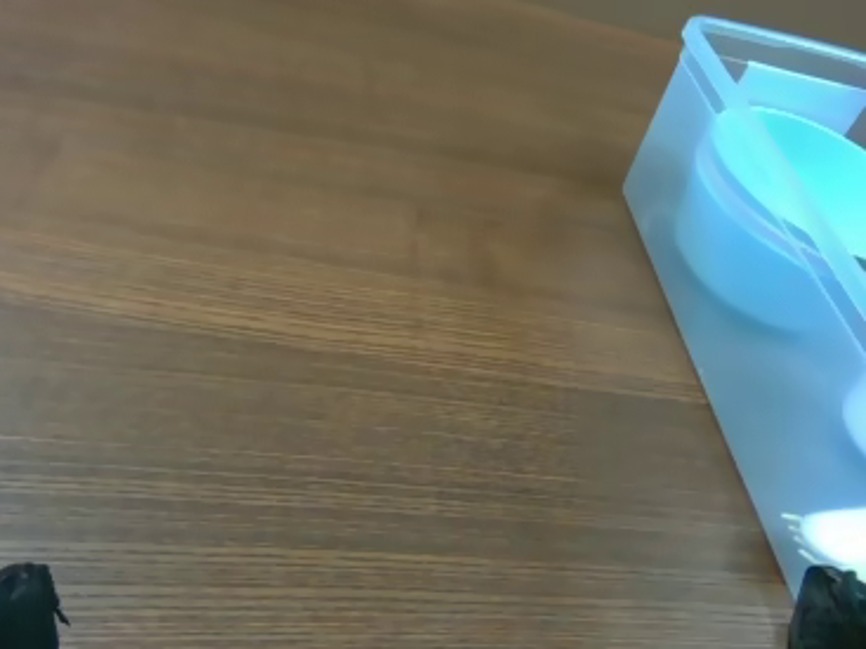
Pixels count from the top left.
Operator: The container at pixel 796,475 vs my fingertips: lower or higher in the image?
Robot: higher
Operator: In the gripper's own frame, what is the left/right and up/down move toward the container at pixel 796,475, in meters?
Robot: 0.133 meters right, then 0.096 meters down
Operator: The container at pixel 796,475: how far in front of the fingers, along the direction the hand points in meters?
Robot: 0.155 meters
